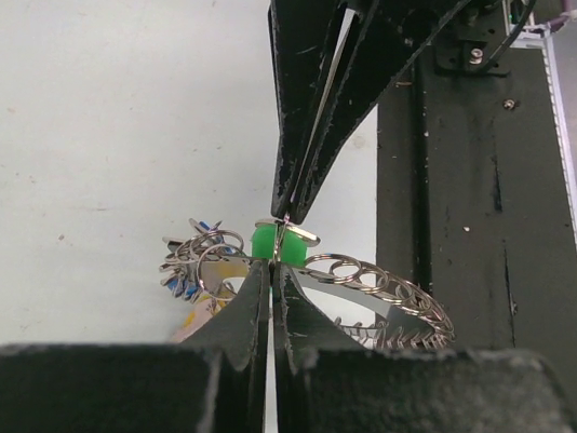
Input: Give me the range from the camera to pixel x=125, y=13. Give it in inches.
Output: 16.2 inches
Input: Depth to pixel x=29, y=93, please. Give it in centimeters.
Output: 37.5 centimeters
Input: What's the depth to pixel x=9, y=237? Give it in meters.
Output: 0.328 meters
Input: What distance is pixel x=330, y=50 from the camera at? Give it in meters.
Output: 0.108 meters
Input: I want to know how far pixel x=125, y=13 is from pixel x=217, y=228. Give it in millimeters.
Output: 249 millimeters
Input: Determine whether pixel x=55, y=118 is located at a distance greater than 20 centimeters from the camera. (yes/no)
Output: yes
